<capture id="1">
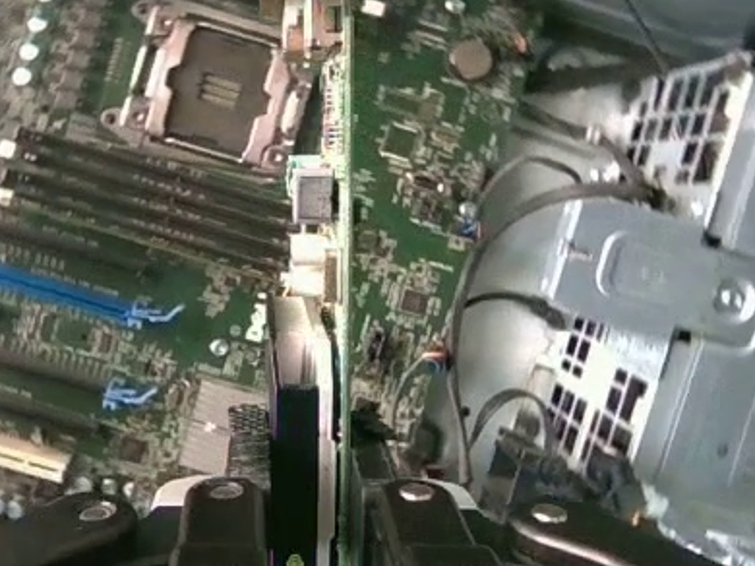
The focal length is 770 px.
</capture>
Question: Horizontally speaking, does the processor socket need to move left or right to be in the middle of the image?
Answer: Right

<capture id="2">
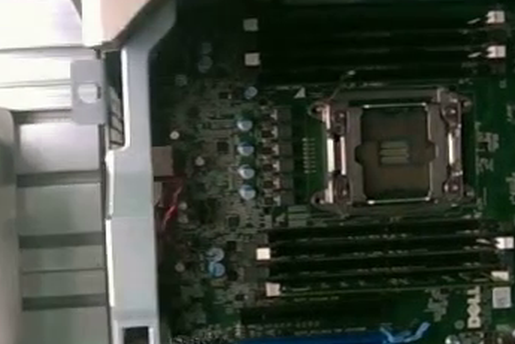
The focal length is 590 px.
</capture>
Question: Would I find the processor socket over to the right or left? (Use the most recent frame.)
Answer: Right

